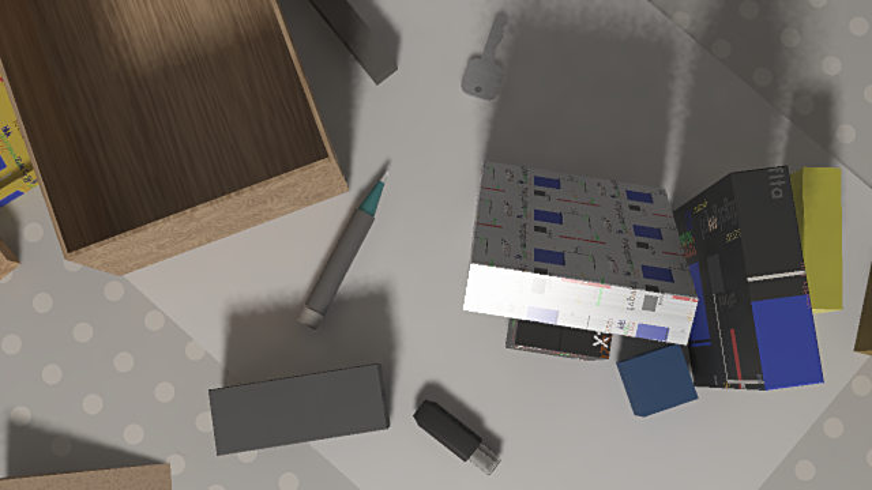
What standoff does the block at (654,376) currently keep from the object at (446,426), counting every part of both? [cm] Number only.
8.0
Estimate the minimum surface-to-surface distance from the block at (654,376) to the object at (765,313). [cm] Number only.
0.6
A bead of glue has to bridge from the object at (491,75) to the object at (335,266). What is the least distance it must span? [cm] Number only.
6.5
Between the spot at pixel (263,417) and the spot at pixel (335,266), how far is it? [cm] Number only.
9.5
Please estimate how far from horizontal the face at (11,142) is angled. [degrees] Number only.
0
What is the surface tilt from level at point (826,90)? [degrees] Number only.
0
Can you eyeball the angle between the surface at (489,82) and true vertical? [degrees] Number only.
89
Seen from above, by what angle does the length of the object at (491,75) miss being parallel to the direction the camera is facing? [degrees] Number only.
18
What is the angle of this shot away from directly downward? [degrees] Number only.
6
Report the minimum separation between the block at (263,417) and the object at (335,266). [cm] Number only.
2.5
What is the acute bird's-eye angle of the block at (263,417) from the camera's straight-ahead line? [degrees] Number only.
81
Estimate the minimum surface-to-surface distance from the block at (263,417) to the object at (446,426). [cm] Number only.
1.3
